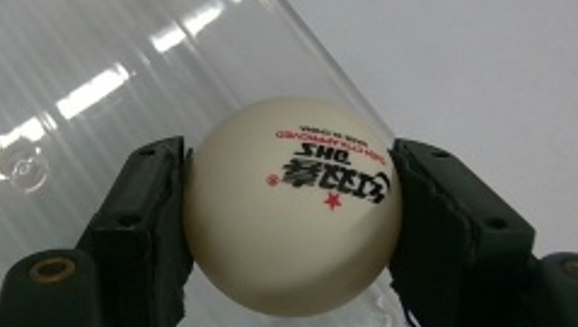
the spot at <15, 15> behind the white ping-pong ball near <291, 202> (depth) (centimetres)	10
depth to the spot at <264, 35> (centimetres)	20
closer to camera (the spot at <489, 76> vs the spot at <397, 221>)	spot at <397, 221>
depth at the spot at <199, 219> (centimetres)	9
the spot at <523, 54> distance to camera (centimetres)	22
